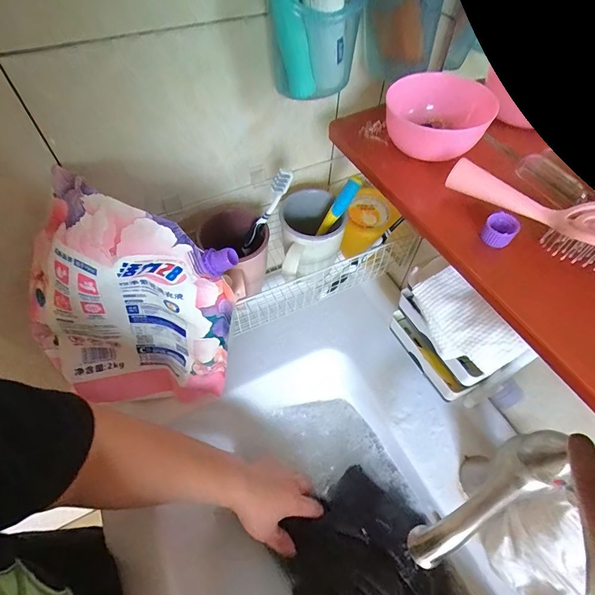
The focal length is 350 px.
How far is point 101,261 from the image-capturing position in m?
0.305

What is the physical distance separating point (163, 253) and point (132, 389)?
240 millimetres

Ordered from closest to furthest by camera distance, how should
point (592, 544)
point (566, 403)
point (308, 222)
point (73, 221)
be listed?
point (592, 544), point (73, 221), point (566, 403), point (308, 222)

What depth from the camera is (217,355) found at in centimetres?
40.4

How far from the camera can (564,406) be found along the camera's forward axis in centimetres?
35.8

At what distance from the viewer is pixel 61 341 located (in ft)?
1.302

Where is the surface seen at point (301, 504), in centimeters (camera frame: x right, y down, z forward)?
(0.5, 26.1, 44.7)

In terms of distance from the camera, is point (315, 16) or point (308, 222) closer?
point (315, 16)

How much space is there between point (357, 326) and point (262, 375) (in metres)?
0.156

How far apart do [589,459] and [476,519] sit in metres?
0.100

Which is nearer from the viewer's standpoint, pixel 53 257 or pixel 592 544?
pixel 592 544

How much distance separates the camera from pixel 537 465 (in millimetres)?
305

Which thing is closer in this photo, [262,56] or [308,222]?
[262,56]

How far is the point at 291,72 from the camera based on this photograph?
0.311 meters

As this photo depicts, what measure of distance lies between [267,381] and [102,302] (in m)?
0.254

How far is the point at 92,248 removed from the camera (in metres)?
0.302

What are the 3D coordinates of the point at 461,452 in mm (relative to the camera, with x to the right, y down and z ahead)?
(206, 194, 446)

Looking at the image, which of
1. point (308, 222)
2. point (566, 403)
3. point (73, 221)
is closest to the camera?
point (73, 221)

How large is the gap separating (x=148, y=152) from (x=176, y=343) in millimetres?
212

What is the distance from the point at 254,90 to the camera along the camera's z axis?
13.86 inches

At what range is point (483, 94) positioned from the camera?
0.932 feet

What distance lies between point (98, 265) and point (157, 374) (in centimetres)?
19.8

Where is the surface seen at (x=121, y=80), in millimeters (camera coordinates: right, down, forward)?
(-158, -195, 318)
